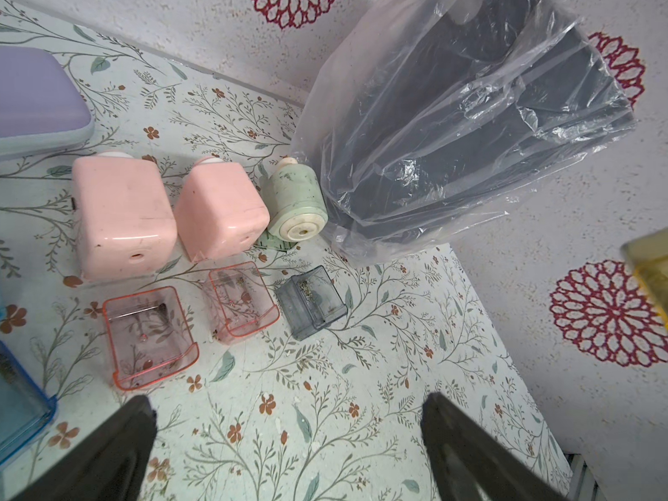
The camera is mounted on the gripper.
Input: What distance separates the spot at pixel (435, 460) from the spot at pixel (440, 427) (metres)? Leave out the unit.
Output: 0.011
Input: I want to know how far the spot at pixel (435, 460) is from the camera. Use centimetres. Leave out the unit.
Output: 9.6
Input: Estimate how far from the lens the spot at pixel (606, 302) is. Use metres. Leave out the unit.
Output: 0.580
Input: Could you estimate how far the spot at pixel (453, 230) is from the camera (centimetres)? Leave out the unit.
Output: 33.4
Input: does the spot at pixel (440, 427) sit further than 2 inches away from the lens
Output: yep
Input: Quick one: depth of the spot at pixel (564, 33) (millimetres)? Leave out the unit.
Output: 207
